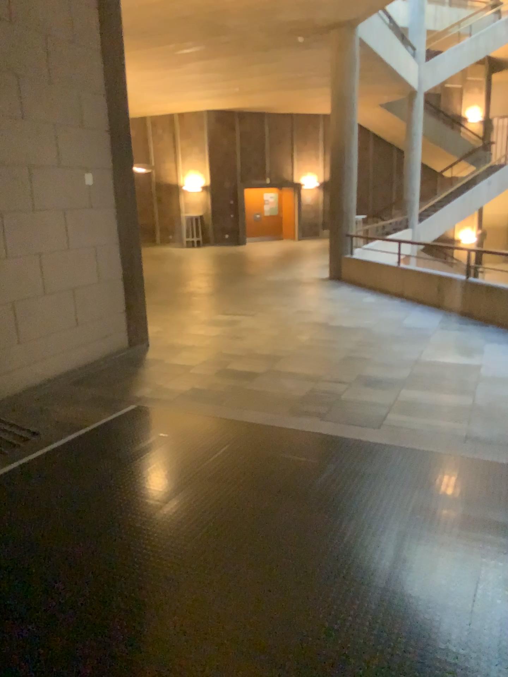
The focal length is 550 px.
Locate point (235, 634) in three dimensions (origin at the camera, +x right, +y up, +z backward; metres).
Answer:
(-0.06, -1.13, -2.05)

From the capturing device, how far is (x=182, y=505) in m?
3.03

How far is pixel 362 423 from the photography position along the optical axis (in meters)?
4.27

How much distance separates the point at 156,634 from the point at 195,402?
278 cm

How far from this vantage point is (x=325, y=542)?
8.71 feet

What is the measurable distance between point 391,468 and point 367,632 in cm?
149

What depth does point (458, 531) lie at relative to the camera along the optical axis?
2762mm

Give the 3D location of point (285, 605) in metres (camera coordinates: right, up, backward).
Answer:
(0.13, -1.10, -2.21)

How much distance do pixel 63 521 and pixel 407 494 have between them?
73.9 inches

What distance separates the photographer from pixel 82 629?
2.08 meters

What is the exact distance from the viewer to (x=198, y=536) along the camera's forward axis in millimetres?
2709

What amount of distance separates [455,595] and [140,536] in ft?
4.78

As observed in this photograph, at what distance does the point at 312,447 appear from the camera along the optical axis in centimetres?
385

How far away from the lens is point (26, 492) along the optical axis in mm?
3217

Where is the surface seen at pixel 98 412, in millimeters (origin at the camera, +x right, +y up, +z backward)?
(-1278, -673, -4562)

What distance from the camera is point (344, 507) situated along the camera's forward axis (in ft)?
9.77
